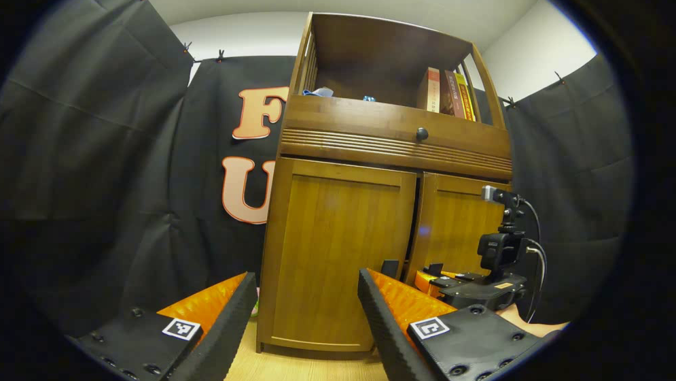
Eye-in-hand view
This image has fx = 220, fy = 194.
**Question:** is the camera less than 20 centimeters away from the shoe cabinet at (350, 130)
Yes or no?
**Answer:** No.

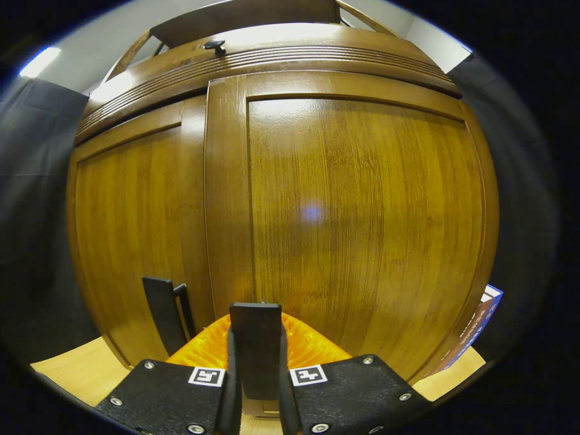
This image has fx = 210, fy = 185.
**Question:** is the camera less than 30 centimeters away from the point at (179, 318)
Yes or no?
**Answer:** Yes.

